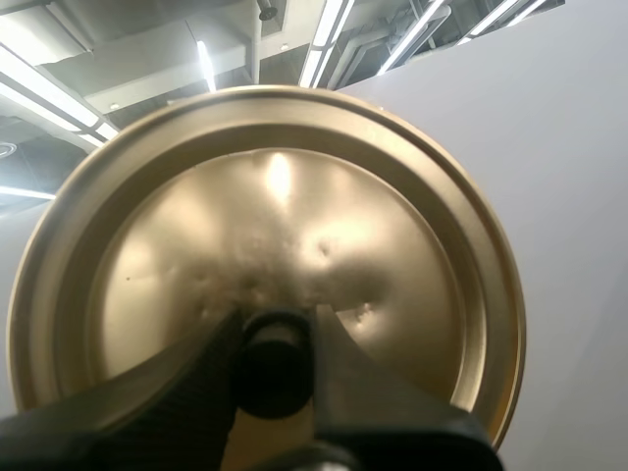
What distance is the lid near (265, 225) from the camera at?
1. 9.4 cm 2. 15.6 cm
2
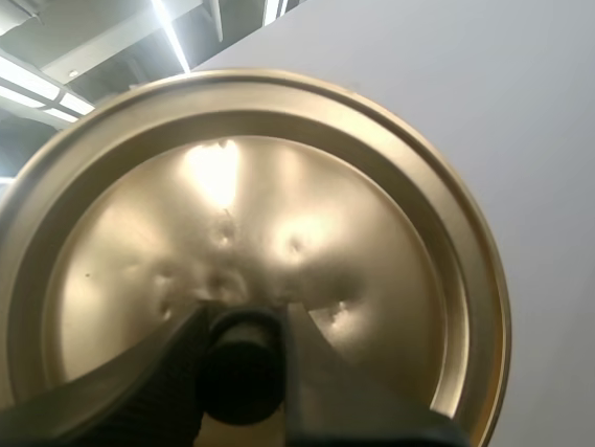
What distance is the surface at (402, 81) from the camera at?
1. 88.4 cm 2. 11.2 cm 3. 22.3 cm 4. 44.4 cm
4
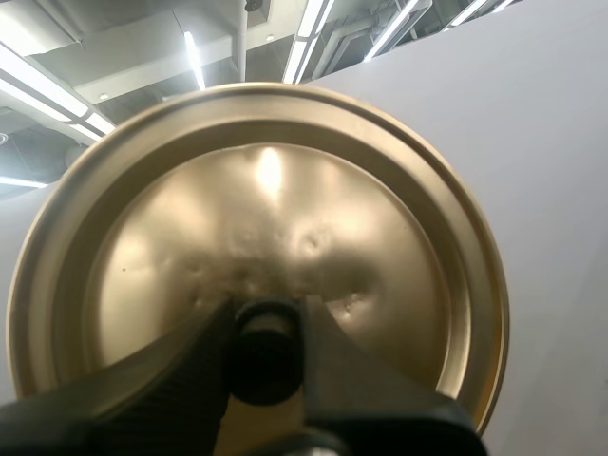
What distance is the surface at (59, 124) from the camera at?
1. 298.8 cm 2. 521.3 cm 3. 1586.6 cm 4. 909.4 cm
1
